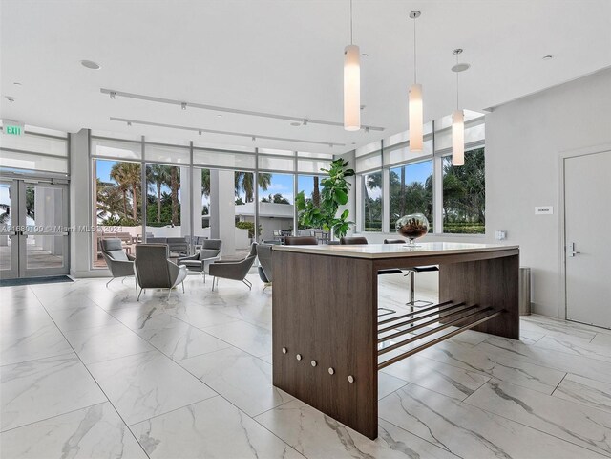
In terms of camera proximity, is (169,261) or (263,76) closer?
(263,76)

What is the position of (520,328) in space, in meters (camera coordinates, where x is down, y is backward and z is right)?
(1.14, -3.92, 2.48)

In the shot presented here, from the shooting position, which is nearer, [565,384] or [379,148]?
[565,384]

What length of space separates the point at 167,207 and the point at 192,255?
1532 mm

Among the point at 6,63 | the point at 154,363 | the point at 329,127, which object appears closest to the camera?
the point at 154,363

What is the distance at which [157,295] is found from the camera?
5680 mm

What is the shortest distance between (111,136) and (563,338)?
8.84 meters

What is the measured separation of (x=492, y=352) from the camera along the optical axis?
3127mm

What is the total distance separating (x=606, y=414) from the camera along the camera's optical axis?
6.81 ft

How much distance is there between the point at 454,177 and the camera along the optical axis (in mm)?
6484

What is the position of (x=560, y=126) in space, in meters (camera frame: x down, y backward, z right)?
(-1.29, -4.29, 3.22)

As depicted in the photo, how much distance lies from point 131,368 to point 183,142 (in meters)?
6.62

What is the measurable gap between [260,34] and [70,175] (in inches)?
256

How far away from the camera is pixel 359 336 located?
1.89 meters

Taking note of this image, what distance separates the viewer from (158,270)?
5348 millimetres

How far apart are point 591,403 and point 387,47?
3.45m

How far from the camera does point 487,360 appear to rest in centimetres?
292

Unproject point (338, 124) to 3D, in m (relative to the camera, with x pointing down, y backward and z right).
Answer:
(-1.95, -6.33, 0.61)

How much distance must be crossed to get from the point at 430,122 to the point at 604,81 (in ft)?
10.2

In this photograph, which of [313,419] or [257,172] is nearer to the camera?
[313,419]

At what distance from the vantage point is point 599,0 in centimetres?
269

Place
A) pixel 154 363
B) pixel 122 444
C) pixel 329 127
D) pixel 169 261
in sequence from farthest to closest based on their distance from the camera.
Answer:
pixel 329 127 > pixel 169 261 > pixel 154 363 > pixel 122 444

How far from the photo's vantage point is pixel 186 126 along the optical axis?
6.43 m
